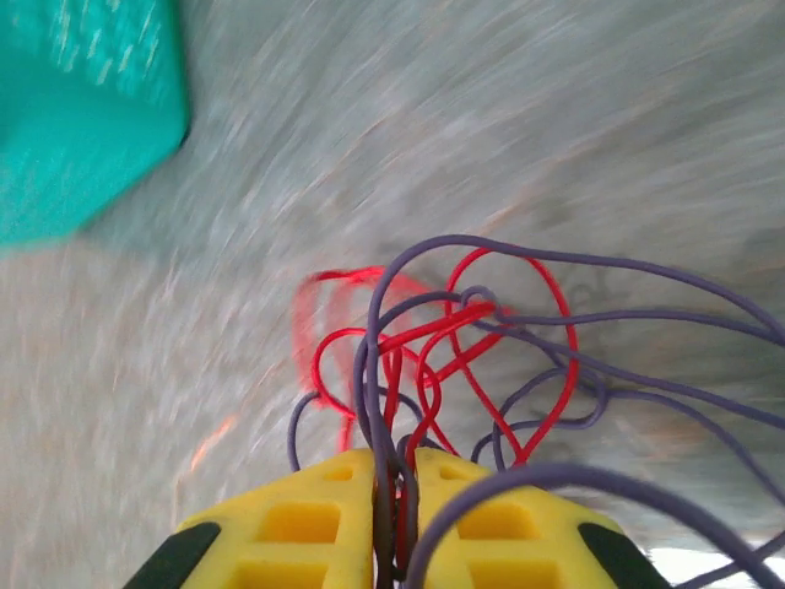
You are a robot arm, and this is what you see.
Advance the TCP 25 centimeters along its approach direction: would it remain short of the teal basket near (74, 111)?
A) No
B) Yes
A)
Looking at the gripper, is the teal basket near (74, 111) off to its left or its right?
A) left
B) right
A)
Robot, how far up or down in your own frame do you need to shift to line up with the teal basket near (74, 111)?
A) up by 5.4 centimeters
B) down by 5.4 centimeters
A)
